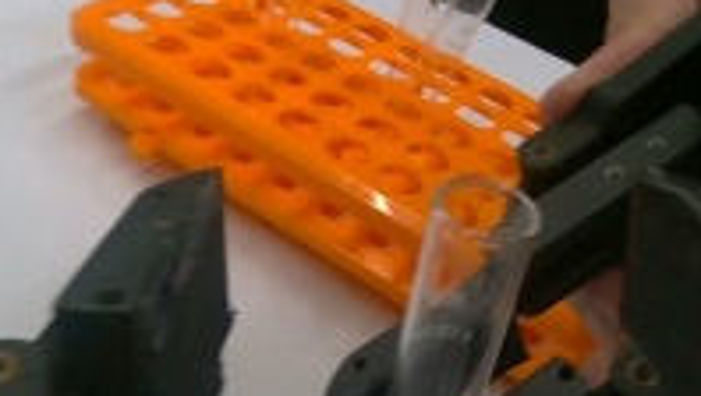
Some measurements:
| camera distance the spot at [72, 1] minus the orange rack at [309, 111] (metres) | 0.116 |
| foreground pick, the spot at [621, 61] vs the spot at [79, 351] | spot at [79, 351] |
| the spot at [207, 213] vs the spot at [472, 90] nearer | spot at [207, 213] |
| the spot at [621, 61] to the orange rack at [309, 111] straight line (metres) | 0.155 |
| distance the spot at [72, 1] to the spot at [670, 358] (metres) | 0.394 |
| the spot at [536, 136] camera depth (metres) | 0.161 |
| lens-to-spot at [670, 358] distance (metres) | 0.092 |
